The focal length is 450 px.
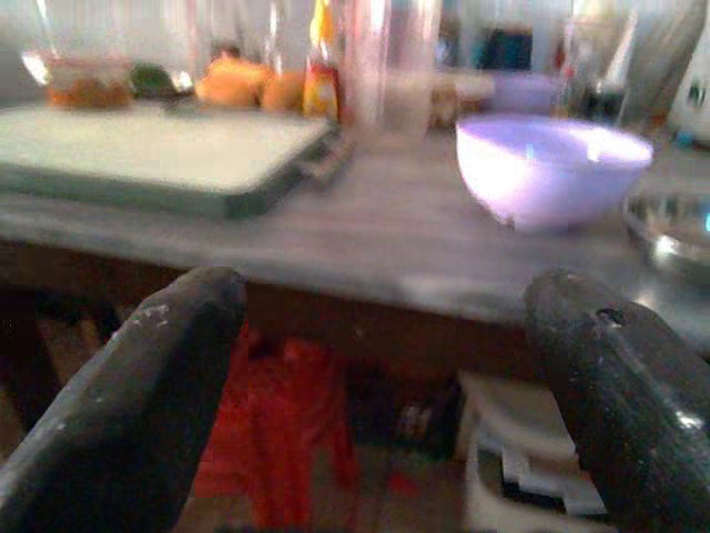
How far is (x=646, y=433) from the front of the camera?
0.06 meters

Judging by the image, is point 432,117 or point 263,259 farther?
point 432,117

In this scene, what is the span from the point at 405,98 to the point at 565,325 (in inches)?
20.90

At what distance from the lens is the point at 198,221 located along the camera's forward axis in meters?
0.34

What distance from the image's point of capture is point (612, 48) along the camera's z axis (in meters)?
0.71

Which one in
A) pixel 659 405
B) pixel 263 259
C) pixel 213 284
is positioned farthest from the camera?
pixel 263 259

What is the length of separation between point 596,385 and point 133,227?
331 millimetres

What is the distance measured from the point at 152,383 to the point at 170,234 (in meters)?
0.28

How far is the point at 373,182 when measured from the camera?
440mm

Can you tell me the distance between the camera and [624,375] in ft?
0.21

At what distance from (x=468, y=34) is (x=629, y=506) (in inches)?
32.93

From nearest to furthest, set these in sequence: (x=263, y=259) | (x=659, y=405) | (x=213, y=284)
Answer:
(x=659, y=405), (x=213, y=284), (x=263, y=259)

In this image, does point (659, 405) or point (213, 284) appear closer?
point (659, 405)

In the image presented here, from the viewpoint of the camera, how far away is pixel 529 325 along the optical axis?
0.316ft

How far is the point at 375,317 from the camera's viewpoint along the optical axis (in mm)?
319

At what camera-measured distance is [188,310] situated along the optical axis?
0.07m

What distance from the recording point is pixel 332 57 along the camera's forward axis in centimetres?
57.7

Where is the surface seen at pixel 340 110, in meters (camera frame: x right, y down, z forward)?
(-0.029, -0.217, 0.618)

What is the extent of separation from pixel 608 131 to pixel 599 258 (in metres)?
0.11

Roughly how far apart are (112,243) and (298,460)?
15.35 inches

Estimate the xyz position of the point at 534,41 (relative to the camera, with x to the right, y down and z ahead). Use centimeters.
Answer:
(29.4, -38.3, 75.3)

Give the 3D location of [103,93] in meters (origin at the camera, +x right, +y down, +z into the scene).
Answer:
(-0.332, -0.224, 0.570)

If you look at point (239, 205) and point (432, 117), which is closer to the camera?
point (239, 205)
